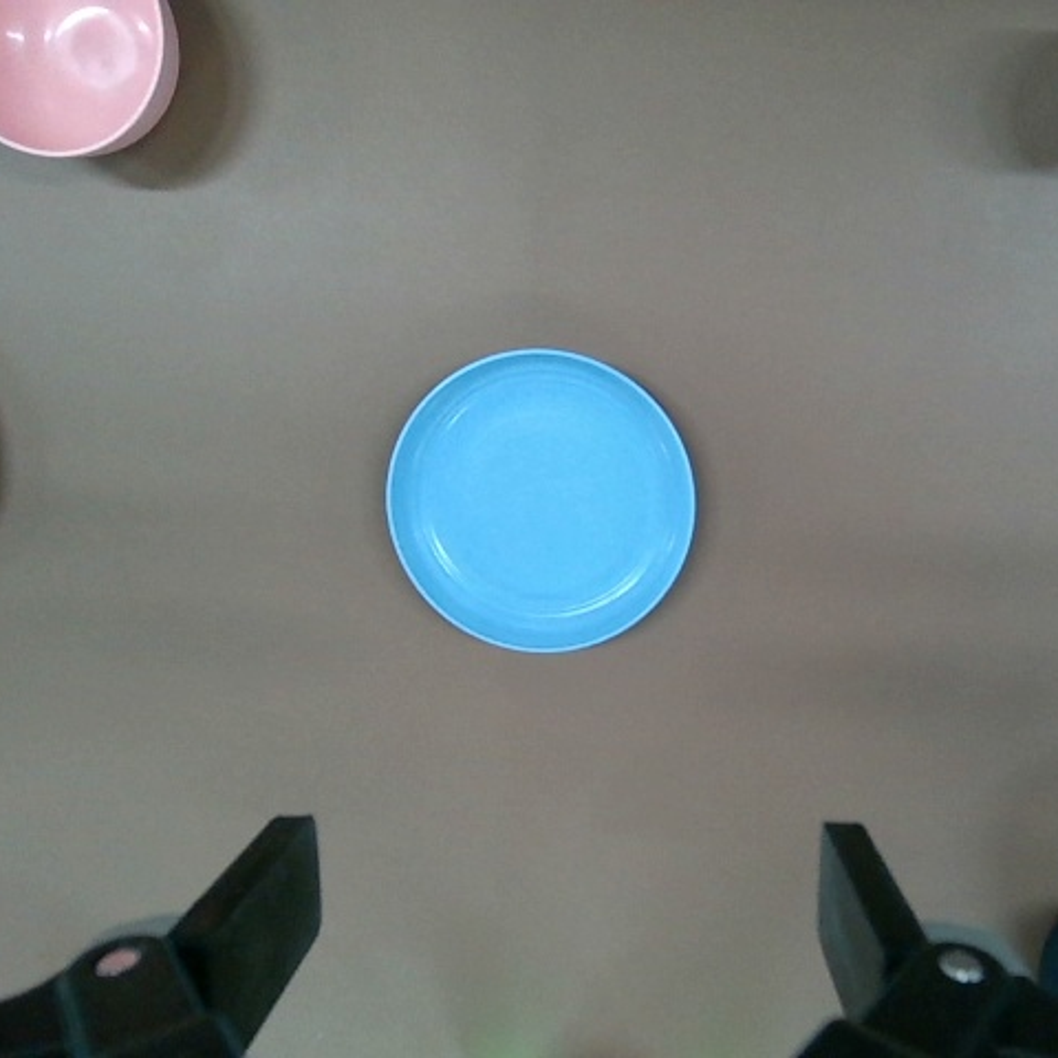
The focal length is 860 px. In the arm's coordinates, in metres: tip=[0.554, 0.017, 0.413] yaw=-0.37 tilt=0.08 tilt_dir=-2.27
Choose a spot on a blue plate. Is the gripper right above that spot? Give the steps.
Blue plate: at (541, 501)
Where the gripper would land: (628, 503)
Gap right in the picture: about -0.057 m
Gap up in the picture: about 0.001 m
Picture right, in the arm's axes = (cos(yaw), sin(yaw)) = (cos(-0.37), sin(-0.37)) = (0.932, -0.362)
Picture up, in the arm's axes = (-sin(yaw), cos(yaw)) = (0.362, 0.932)
Move = gap right * picture right + gap up * picture up = -0.057 * (0.932, -0.362) + 0.001 * (0.362, 0.932) = (-0.053, 0.022) m
New position = tip + move = (0.554, 0.017) + (-0.053, 0.022) = (0.501, 0.039) m
Distance to move = sqrt((-0.053)^2 + 0.022^2) = 0.057 m
Lined up (within 0.02 m)? 0.057 >= 0.02, so no
